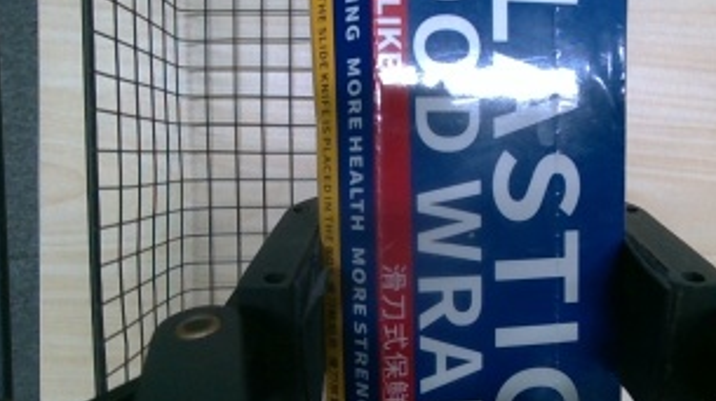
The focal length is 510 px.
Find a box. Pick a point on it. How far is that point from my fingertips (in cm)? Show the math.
Where the fingertips would meet: at (454, 235), depth ≈ 11.4 cm
Box: at (468, 10), depth ≈ 7.5 cm
Forward = object depth - fingertip depth = 7.5 - 11.4 = -3.9 cm
Right of the fingertips ≈ -0.1 cm
Down from the fingertips ≈ -3.6 cm
Total distance = √(forward² + right² + down²) = √((-3.9)² + (-0.1)² + (-3.6)²) = 5.3 cm
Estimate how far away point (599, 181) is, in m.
0.080
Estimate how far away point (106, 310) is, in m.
0.242
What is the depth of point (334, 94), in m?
0.076
